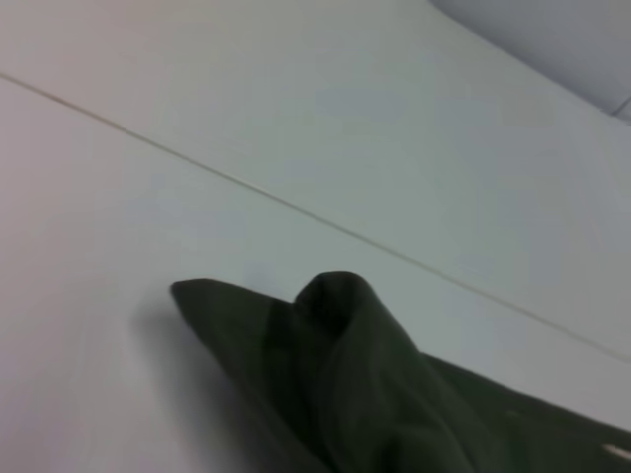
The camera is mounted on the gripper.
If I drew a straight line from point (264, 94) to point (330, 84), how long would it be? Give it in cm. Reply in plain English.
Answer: It's about 9.0 centimetres.
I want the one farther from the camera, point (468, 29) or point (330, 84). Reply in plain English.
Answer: I'd go with point (468, 29).
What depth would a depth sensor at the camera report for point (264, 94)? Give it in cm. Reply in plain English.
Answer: I'd estimate 44.1 centimetres.
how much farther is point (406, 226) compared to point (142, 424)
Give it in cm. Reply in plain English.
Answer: by 19.3 centimetres
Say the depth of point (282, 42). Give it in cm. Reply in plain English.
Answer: Estimated at 51.9 centimetres.
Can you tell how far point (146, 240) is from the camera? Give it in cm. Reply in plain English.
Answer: About 28.4 centimetres from the camera.
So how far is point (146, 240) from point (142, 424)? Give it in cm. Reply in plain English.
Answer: That's roughly 9.3 centimetres.
